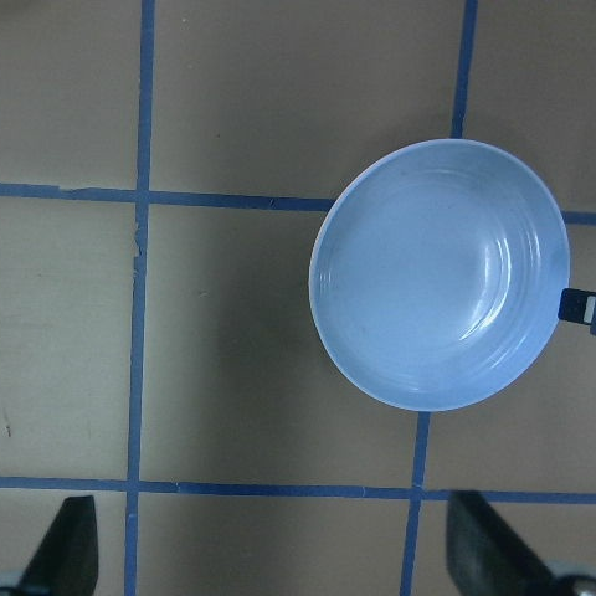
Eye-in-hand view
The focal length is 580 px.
[request] sideways + vertical offset from gripper axis to the light blue plate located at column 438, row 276
[reply] Right by 0.157 m / up by 0.042 m.
[request] Would the hand remain short of the light blue plate following a 0.2 m forward move along its axis?
[reply] Yes.
